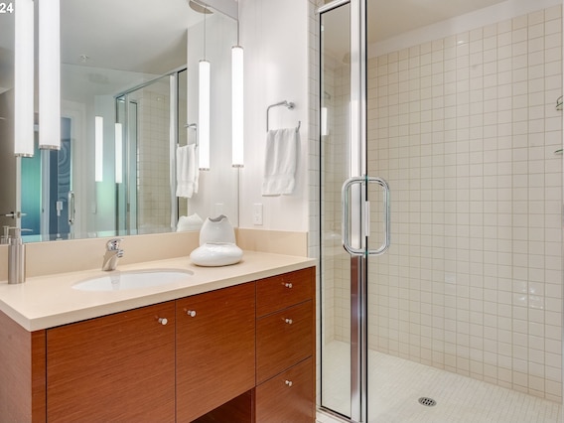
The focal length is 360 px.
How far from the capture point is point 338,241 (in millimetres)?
1917

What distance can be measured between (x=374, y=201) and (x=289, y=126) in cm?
90

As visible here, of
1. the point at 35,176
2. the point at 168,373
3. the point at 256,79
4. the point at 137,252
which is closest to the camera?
the point at 168,373

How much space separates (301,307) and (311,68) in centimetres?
125

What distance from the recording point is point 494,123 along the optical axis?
7.36 ft

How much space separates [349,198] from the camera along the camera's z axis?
1.85 meters

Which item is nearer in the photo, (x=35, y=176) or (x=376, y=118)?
(x=35, y=176)

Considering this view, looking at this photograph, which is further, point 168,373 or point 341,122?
point 341,122

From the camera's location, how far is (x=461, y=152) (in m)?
2.37

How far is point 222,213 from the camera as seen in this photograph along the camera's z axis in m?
2.13

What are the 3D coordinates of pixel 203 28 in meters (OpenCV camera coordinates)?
(-0.45, -1.05, 2.05)

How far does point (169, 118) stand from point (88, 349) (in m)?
1.25

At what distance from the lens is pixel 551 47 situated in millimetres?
2023

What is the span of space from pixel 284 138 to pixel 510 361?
1957 millimetres

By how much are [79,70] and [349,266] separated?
5.09 ft

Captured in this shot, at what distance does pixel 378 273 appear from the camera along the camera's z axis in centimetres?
243

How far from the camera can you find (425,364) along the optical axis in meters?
2.47

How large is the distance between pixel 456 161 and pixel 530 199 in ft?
1.62

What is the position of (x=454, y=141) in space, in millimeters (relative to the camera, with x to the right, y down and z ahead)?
(1167, -474, 2393)

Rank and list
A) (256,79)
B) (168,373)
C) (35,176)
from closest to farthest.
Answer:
(168,373), (35,176), (256,79)

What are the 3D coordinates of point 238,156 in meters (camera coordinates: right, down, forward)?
(-0.25, -0.32, 2.08)

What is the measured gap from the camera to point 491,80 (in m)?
2.25

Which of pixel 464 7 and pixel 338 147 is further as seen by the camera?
pixel 464 7
